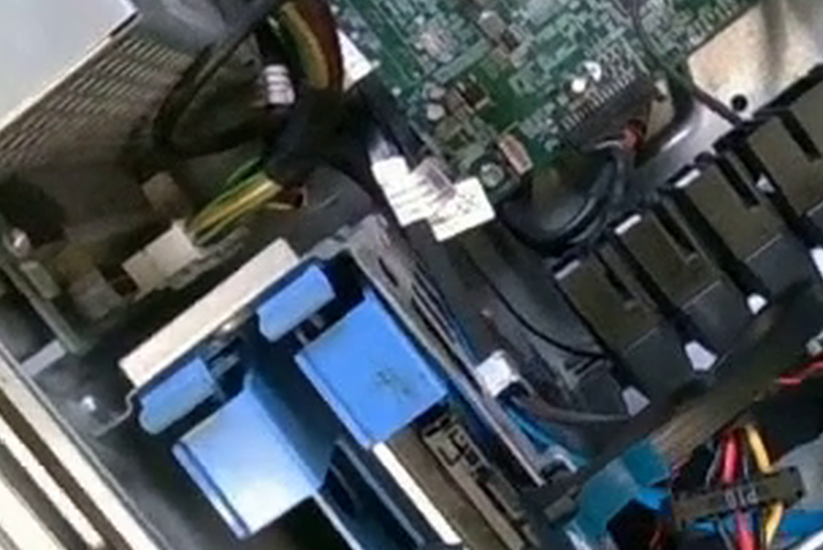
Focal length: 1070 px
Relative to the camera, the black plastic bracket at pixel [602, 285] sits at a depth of 11 in.
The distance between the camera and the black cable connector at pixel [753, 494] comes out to 7 in.
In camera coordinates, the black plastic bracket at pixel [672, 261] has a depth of 11 in.
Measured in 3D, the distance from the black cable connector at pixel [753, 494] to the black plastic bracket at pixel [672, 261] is 4 in.
